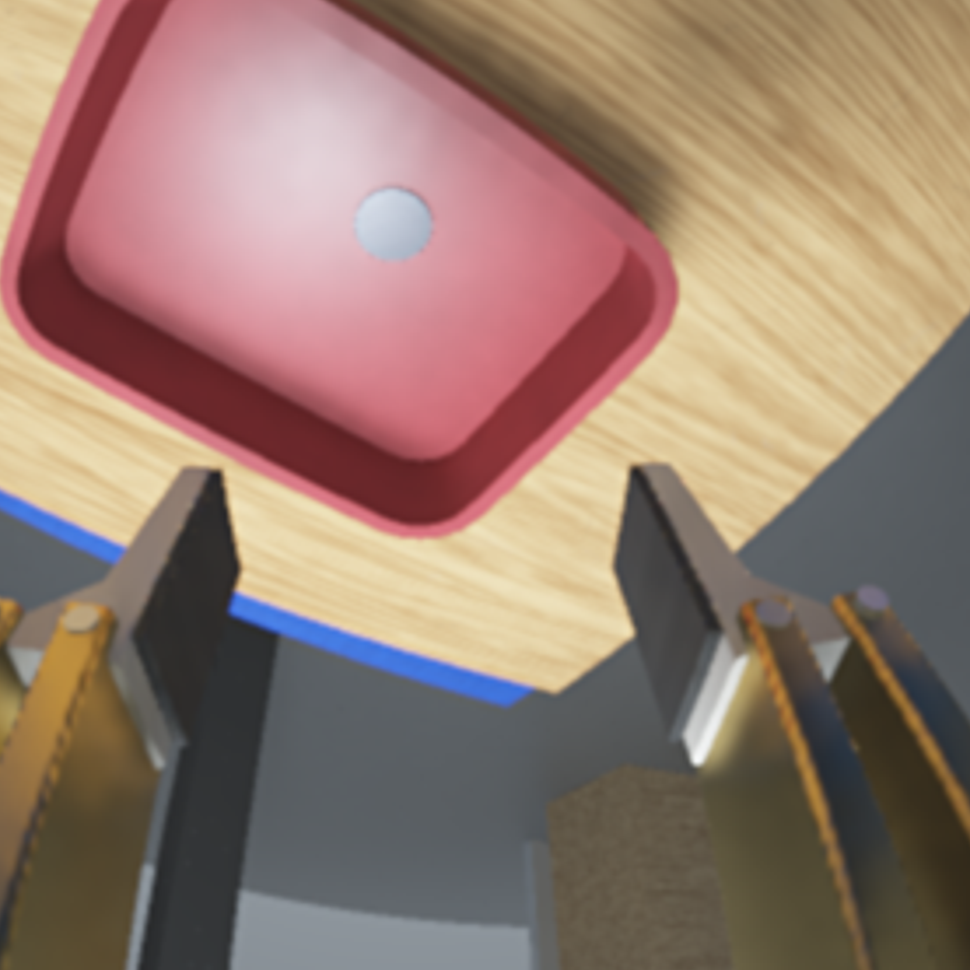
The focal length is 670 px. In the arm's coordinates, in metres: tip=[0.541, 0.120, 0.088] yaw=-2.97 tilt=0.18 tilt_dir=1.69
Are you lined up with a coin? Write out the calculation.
Coin: at (393, 225)
Going straight down, the gripper lands at: (427, 247)
Offset right in the picture ≈ -0.010 m
Offset up in the picture ≈ 0.009 m
Picture right, in the arm's axes = (cos(yaw), sin(yaw)) = (cos(-2.97), sin(-2.97)) = (-0.985, -0.171)
Picture up, in the arm's axes = (-sin(yaw), cos(yaw)) = (0.171, -0.985)
Move = offset right * picture right + offset up * picture up = -0.010 * (-0.985, -0.171) + 0.009 * (0.171, -0.985) = (0.011, -0.007) m
New position = tip + move = (0.541, 0.120) + (0.011, -0.007) = (0.552, 0.113) m
Length of the move = sqrt(0.011^2 + (-0.007)^2) = 0.013 m
Lined up (within 0.02 m)? 0.013 < 0.02, so yes
